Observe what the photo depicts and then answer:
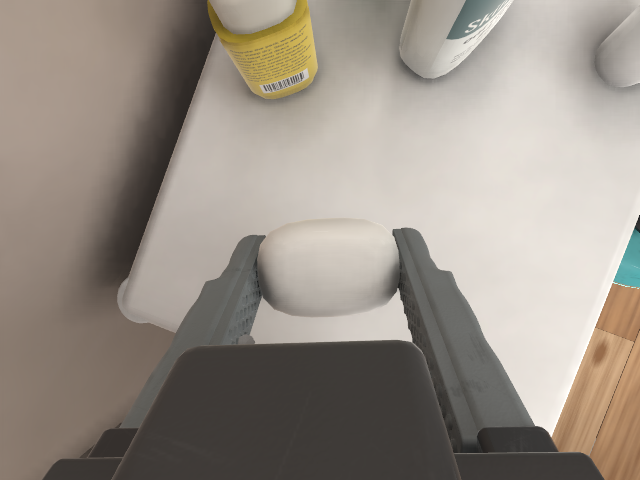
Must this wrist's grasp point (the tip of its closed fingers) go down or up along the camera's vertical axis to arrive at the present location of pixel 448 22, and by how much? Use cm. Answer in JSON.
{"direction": "up", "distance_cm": 12.1}

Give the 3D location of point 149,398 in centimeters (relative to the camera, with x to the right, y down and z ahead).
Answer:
(-3.7, 3.4, 8.6)

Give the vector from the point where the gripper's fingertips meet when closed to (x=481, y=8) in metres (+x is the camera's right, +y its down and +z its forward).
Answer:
(0.077, -0.120, 0.030)

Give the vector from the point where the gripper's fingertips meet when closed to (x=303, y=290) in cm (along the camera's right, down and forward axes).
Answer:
(-1.0, 1.3, -3.4)

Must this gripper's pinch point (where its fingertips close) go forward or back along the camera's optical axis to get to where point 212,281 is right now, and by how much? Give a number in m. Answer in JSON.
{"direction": "back", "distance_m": 0.037}

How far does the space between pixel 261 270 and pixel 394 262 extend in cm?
4.6

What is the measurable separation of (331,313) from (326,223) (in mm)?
31

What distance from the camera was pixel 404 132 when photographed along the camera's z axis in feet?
0.968

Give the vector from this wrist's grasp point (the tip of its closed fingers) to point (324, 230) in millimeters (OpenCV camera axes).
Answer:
(-3, -7, -33)

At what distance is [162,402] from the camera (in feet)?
0.140

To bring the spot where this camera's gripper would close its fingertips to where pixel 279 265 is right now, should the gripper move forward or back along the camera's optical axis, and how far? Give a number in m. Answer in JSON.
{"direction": "back", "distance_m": 0.033}

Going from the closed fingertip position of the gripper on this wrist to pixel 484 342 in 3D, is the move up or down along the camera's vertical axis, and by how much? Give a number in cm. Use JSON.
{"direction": "down", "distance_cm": 2.1}

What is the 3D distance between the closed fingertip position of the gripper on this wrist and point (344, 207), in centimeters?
13.3

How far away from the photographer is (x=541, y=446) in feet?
0.223

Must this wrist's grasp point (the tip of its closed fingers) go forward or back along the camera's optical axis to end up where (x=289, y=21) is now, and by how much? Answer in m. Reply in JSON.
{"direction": "forward", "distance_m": 0.039}

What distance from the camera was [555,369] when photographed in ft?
0.952

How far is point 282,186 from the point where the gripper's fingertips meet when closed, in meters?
0.143

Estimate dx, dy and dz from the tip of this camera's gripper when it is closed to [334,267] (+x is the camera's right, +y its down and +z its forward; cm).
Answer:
(0.1, 0.5, -3.4)

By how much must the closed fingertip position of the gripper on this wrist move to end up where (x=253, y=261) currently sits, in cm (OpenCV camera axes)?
(-2.8, 0.4, -2.4)
